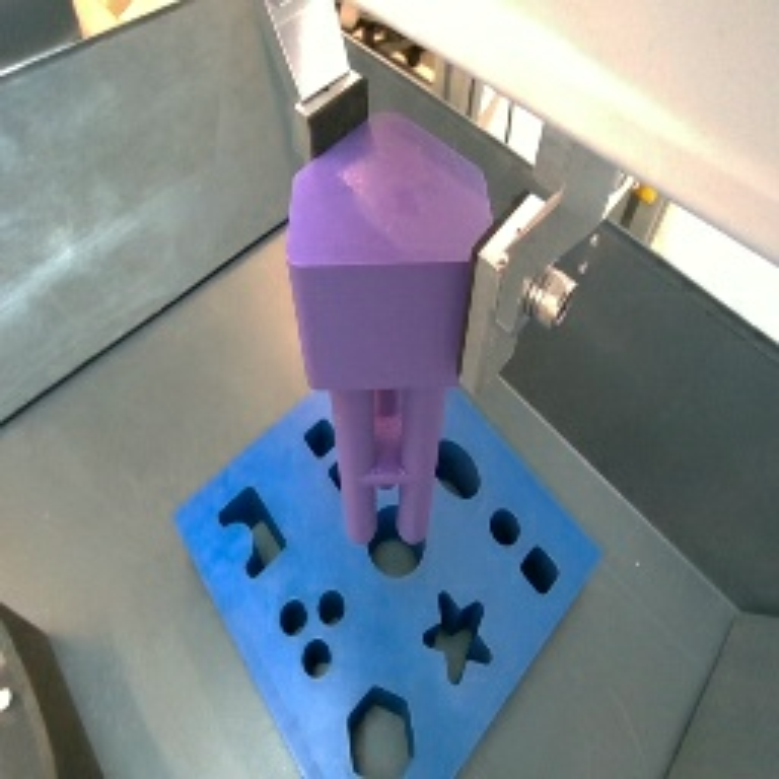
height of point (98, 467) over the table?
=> It's 0.0 in up.
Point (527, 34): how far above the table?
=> It's 13.7 in up.
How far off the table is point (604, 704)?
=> It's 0.0 in up.
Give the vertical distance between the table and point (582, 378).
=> It's 2.0 in up.
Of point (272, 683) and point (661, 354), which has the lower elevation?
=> Point (272, 683) is lower.
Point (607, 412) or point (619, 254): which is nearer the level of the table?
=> Point (607, 412) is lower.
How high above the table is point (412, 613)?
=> It's 2.0 in up.
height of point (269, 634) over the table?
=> Its height is 2.0 in.
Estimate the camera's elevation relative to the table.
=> The camera is at 15.0 in.
